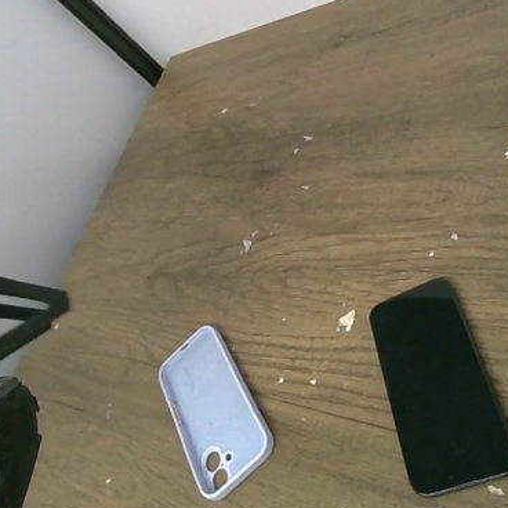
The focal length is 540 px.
5.9 inches of clearance, enough for the phone near (454, 438)?
1. Yes
2. No
1
Along its longest axis, how long is the phone near (454, 438)?
1. 14.6 inches
2. 9.1 inches
3. 5.6 inches
4. 3.5 inches
3
camera to the case near (218, 421) distance pls
1. 9.0 inches
2. 4.3 inches
3. 18.7 inches
4. 2.1 inches
3
What distance separates the phone near (454, 438) from the camera?
1. 61.6 inches
2. 29.1 inches
3. 13.7 inches
3
The phone near (454, 438) to the case near (218, 421), how far?
1. 12.5 inches
2. 8.4 inches
2
